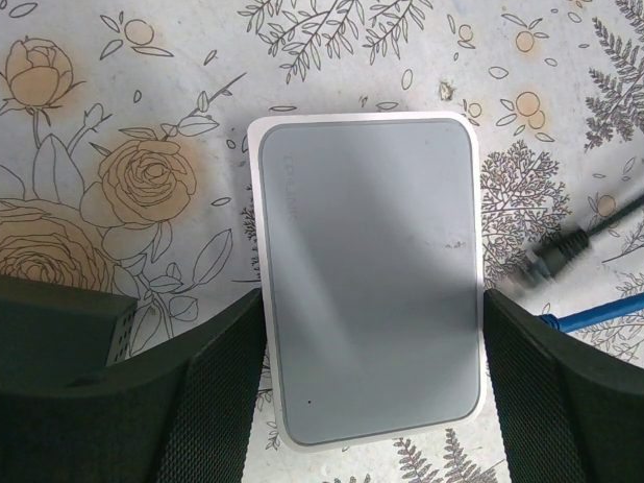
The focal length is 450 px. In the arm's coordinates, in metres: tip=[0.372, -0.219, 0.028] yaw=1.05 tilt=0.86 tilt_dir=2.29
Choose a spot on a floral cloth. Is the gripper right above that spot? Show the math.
Floral cloth: pixel (112, 80)
Where the gripper would land: (379, 293)
Gap right in the image: about -0.078 m
Gap up in the image: about 0.066 m
Image right, in the arm's axes = (cos(yaw), sin(yaw)) = (cos(1.05), sin(1.05)) = (0.498, 0.867)
Image up, in the arm's axes = (-sin(yaw), cos(yaw)) = (-0.867, 0.498)
Move = gap right * image right + gap up * image up = -0.078 * (0.498, 0.867) + 0.066 * (-0.867, 0.498) = (-0.096, -0.035) m
Target = tip + move = (0.372, -0.219) + (-0.096, -0.035) = (0.276, -0.254) m
Distance to move = sqrt((-0.096)^2 + (-0.035)^2) = 0.102 m
Lined up (within 0.02 m)? 0.102 >= 0.02, so no
